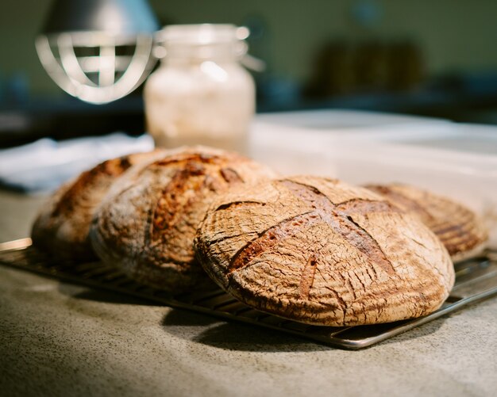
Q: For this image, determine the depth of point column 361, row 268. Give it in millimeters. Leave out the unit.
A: 869
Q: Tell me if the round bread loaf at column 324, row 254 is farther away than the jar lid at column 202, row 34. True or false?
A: False
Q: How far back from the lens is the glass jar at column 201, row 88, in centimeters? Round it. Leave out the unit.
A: 123
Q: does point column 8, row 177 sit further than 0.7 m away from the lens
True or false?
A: True
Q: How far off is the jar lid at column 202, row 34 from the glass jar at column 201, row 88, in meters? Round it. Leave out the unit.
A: 0.06
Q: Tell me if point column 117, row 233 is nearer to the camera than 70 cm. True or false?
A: False
